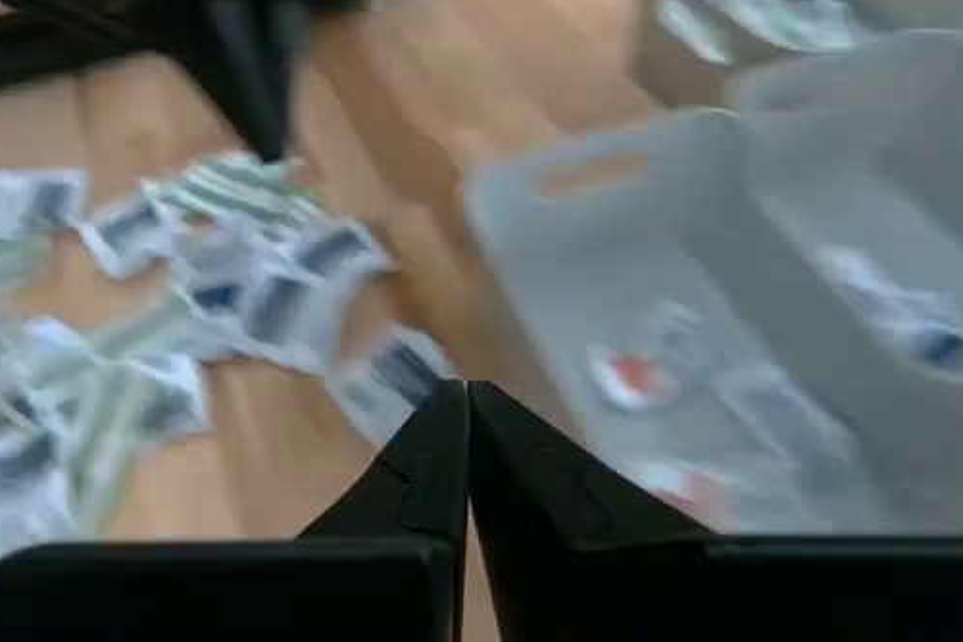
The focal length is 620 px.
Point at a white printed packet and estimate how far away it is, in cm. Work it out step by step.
Pixel: (383, 385)
Endpoints: (349, 419), (431, 341)
Size in pixels = sqrt((431 - 349)**2 + (419 - 341)**2) = 113 px
True size ~ 5.4 cm
Depth = focal length * true size / size in pixels = 620 * 5.4 / 113 = 29.6 cm
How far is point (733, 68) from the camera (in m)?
0.34
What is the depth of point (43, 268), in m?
0.34
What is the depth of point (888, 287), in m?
0.31
